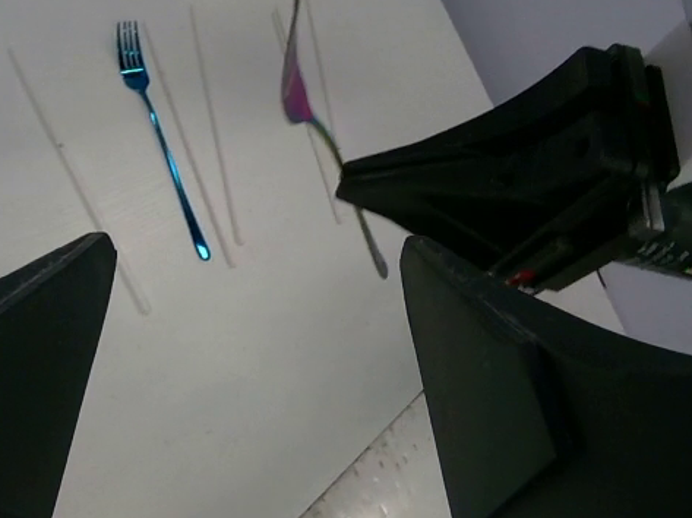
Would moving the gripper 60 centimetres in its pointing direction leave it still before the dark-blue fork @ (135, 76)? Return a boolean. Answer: false
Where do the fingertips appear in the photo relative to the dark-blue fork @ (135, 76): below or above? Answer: In the photo, the fingertips are below the dark-blue fork @ (135, 76).
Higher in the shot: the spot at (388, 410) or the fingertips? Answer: The fingertips are higher in the shot.
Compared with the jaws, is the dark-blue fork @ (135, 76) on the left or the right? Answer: Confirmed: left.
